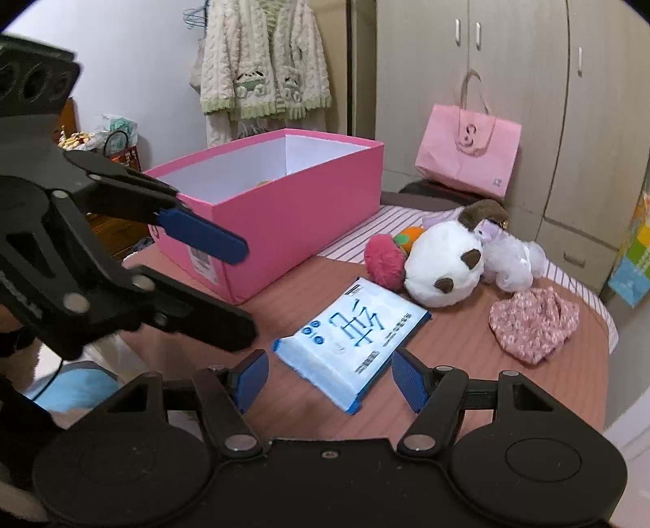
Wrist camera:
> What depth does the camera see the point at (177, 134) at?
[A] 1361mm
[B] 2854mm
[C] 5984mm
[A]
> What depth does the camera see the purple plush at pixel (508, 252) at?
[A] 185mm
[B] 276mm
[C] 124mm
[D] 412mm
[B]
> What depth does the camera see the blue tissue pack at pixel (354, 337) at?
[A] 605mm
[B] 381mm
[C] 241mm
[C]
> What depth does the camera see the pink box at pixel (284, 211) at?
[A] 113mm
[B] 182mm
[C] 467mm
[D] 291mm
[D]
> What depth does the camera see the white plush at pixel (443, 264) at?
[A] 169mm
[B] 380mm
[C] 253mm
[C]
